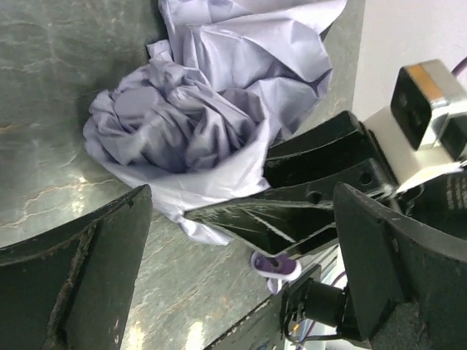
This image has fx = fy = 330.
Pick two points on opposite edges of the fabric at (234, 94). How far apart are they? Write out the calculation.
Actual size ≈ 12.5 cm
Opposite edges: (153, 43), (293, 132)
Size in the image = √((293 − 153)² + (132 − 43)²) = 166 px
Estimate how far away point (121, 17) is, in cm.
17.9
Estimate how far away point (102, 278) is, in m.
0.10
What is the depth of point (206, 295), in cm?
29.4
